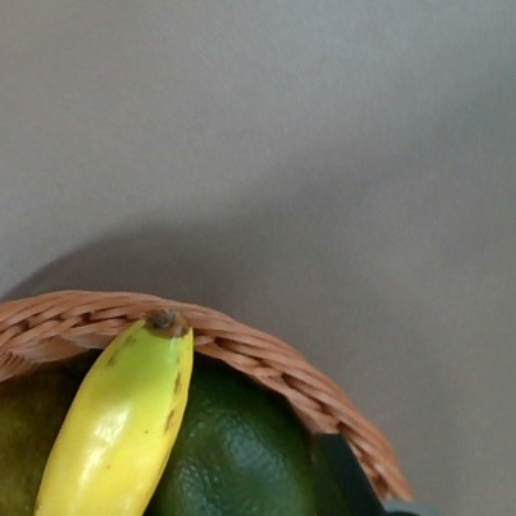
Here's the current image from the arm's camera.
Question: For a vector drawn from the green lime-like fruit at pixel (234, 498) to the banana in image coordinates, does its horizontal component point left or right?
Answer: left

Question: Using pixel coordinates with the origin at the top-left corner, does the green lime-like fruit at pixel (234, 498) have a larger x value than the banana?
Answer: yes

